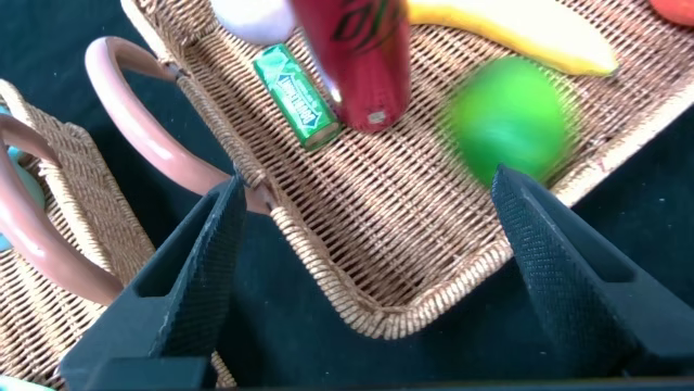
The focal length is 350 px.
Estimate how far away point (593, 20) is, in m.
0.246
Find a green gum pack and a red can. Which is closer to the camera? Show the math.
Green gum pack: pixel (293, 97), depth ≈ 22.9 cm
Red can: pixel (358, 60), depth ≈ 16.6 cm
Depths: 16.6 < 22.9
Answer: red can
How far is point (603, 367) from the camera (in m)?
0.069
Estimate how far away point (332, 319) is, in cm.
21.7
